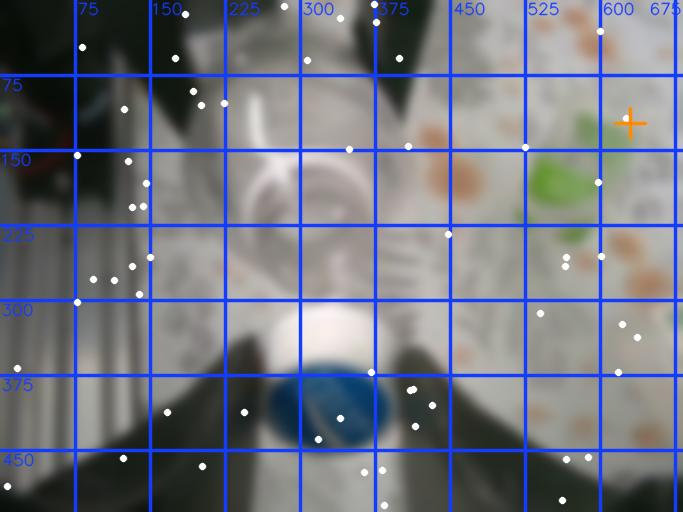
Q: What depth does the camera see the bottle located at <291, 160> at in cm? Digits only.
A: 15.6
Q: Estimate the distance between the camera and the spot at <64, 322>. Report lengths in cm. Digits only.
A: 48.2
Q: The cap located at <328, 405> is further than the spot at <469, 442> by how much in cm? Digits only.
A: 4.5
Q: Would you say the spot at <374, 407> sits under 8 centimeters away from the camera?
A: No
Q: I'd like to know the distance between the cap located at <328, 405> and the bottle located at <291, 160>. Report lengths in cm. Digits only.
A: 5.5
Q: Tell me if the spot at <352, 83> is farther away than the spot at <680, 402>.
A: No
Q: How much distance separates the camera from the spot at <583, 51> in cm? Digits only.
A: 65.3
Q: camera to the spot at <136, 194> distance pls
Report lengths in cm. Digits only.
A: 53.7
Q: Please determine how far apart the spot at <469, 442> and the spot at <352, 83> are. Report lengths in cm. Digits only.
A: 11.5
